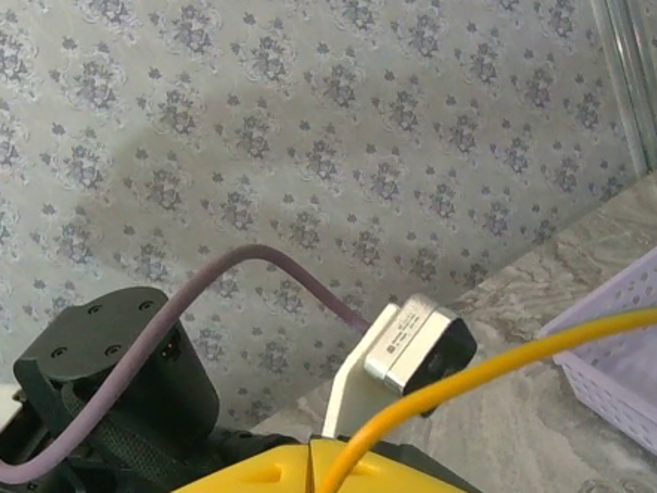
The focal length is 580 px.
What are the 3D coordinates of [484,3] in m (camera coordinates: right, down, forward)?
(0.182, -0.284, 0.689)

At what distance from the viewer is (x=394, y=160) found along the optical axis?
2.344 feet

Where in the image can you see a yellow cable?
(495, 365)

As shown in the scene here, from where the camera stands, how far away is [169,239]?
0.66m

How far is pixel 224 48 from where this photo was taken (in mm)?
617

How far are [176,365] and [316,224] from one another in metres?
0.49

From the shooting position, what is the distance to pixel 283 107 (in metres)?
0.65

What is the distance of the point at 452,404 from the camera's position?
23.14 inches

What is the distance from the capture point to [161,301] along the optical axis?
0.24 m

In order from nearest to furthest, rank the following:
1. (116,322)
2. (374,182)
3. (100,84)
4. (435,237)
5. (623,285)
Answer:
1. (116,322)
2. (623,285)
3. (100,84)
4. (374,182)
5. (435,237)

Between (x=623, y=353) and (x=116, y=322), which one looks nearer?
(x=116, y=322)

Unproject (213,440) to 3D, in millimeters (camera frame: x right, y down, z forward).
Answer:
(-51, 85, 252)

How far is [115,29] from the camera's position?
1.902 ft

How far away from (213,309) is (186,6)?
341 mm

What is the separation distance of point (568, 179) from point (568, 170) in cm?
1.2

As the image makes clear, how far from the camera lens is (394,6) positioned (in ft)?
2.16

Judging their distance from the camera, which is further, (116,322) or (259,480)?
(116,322)

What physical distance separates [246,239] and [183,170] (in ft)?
0.36
